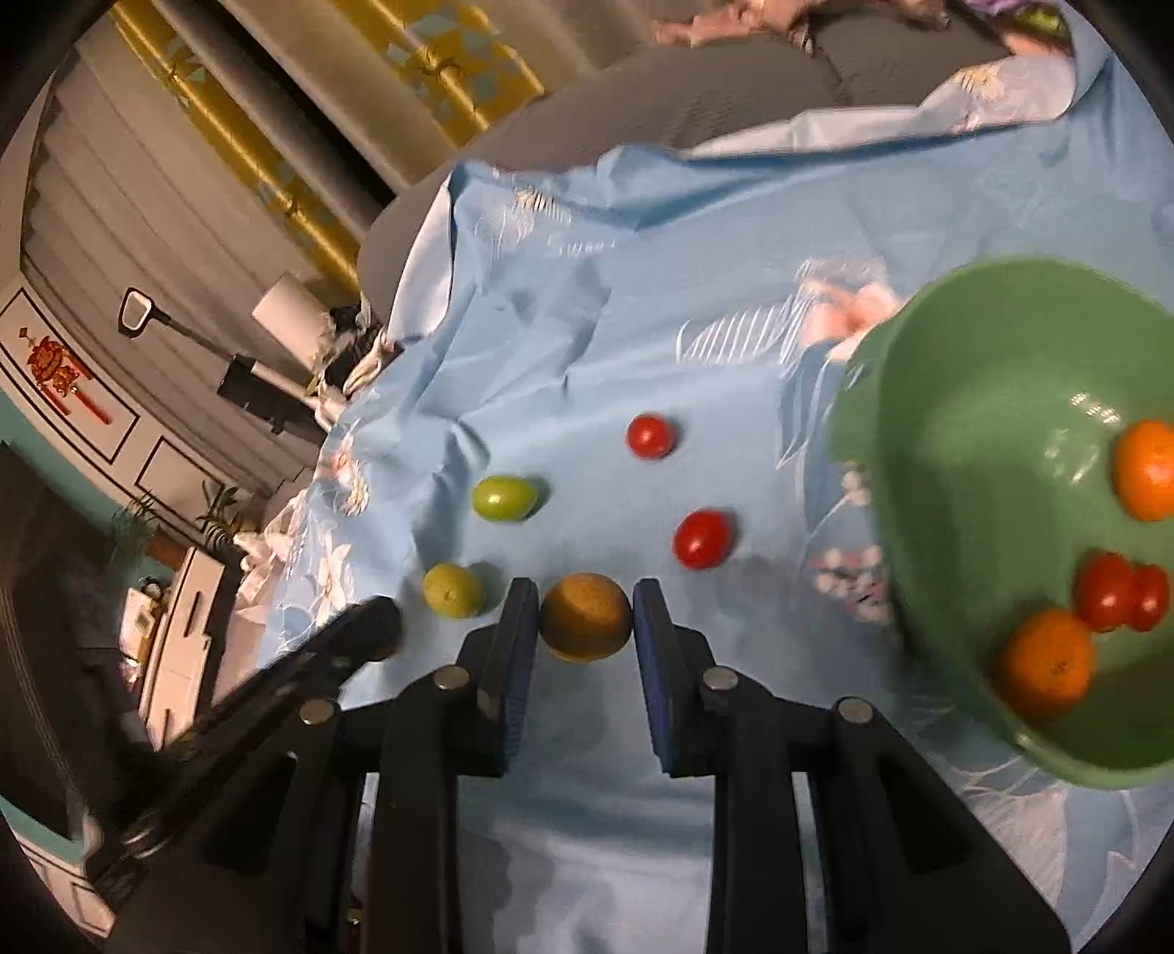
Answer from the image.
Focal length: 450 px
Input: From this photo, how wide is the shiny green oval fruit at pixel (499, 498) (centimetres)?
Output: ~2.9 cm.
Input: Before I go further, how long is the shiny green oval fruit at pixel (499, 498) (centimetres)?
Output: ~4.4 cm.
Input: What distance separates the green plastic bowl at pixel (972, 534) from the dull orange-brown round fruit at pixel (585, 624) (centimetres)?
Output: ~16.4 cm.
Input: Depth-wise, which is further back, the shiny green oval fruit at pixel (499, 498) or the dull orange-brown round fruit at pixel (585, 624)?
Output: The shiny green oval fruit.
